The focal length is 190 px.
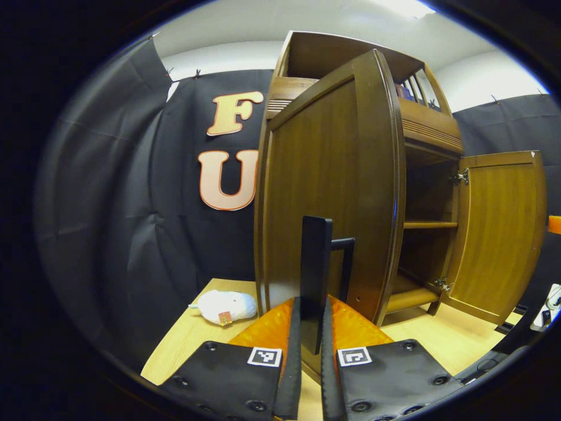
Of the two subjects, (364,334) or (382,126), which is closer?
(364,334)

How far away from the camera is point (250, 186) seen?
2.817ft

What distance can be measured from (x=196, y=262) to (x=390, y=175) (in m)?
1.038

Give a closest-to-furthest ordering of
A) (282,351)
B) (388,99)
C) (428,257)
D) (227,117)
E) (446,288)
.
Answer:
(282,351) → (388,99) → (446,288) → (428,257) → (227,117)

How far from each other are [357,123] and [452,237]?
528 millimetres

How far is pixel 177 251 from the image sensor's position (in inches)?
34.19

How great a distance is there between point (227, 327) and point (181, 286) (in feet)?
1.833

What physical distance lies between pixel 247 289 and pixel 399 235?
0.771 metres

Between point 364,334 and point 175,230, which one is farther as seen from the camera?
point 175,230

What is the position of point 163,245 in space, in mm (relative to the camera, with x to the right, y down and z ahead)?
(-607, 194, 811)

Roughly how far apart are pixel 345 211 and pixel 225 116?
977mm

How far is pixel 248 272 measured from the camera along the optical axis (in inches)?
35.91

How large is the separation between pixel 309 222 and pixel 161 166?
39.50 inches

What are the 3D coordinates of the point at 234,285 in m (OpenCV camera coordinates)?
(-0.223, 0.385, 0.780)

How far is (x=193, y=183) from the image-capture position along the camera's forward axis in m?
0.881

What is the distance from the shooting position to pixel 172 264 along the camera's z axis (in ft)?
2.734

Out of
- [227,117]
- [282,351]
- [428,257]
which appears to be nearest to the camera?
[282,351]

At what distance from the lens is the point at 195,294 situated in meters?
0.896

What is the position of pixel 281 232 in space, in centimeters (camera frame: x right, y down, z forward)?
(0.1, 3.8, 28.4)

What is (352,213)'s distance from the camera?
13.9 centimetres

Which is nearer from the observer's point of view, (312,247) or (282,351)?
(282,351)

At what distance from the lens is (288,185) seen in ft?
0.864

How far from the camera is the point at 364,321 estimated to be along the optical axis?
0.083m
